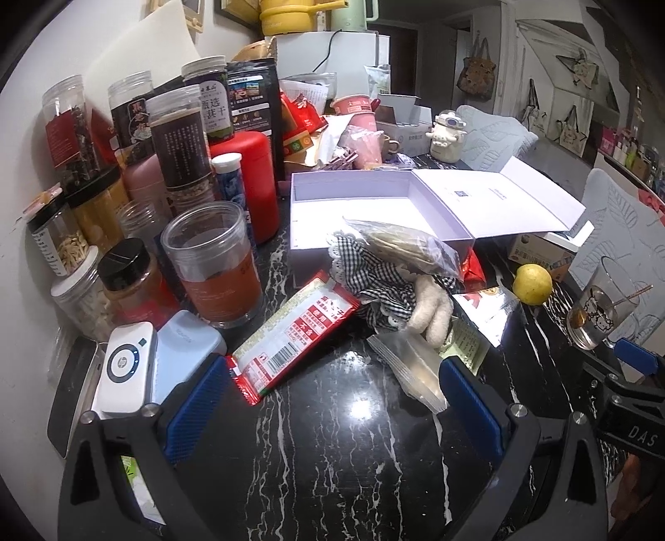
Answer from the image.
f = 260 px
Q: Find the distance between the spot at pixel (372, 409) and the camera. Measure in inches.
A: 7.9 in
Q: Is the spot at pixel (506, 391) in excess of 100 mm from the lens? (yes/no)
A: yes
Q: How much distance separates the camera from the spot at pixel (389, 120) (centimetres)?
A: 55.9 cm
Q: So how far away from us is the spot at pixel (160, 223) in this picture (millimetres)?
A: 233 mm
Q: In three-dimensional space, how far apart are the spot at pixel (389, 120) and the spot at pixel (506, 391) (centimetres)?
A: 64.5 cm
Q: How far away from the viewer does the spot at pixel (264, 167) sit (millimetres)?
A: 303 mm
